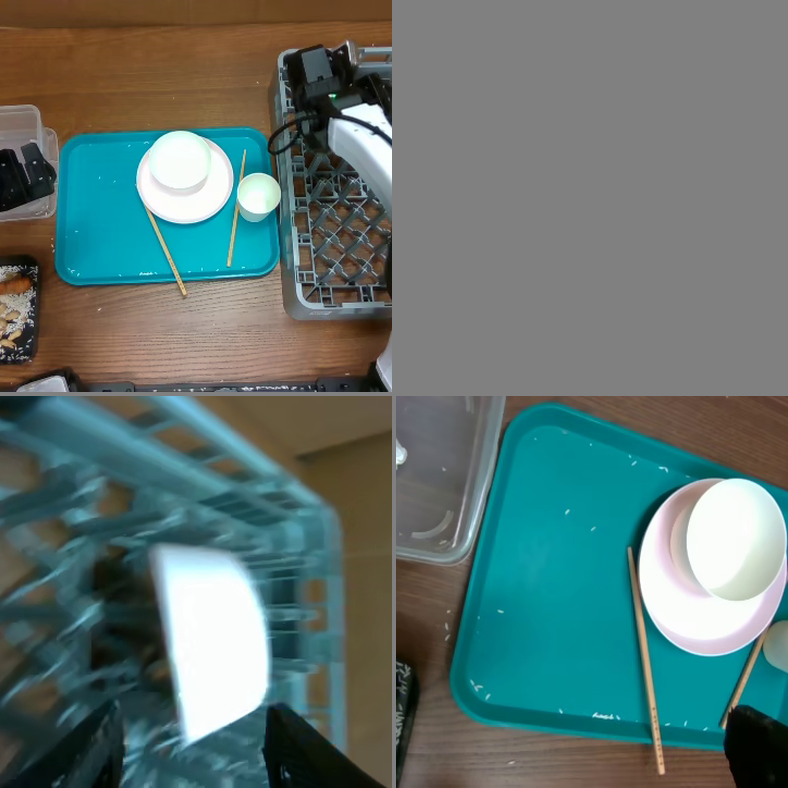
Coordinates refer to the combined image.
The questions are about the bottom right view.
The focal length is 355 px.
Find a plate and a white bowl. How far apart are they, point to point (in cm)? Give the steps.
Plate: at (688, 618), depth ≈ 38.4 cm
White bowl: at (733, 539), depth ≈ 38.6 cm
Gap across the image ≈ 10.1 cm
Depth gap = 38.6 - 38.4 = 0.2 cm
Straight-line distance = √(gap across the image² + depth gap²) = √(10.1² + 0.2²) = 10.1 cm
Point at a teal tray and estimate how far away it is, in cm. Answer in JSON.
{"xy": [548, 581], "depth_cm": 34.4}
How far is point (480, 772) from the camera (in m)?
0.343
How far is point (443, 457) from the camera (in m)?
0.310
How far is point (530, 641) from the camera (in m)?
0.345
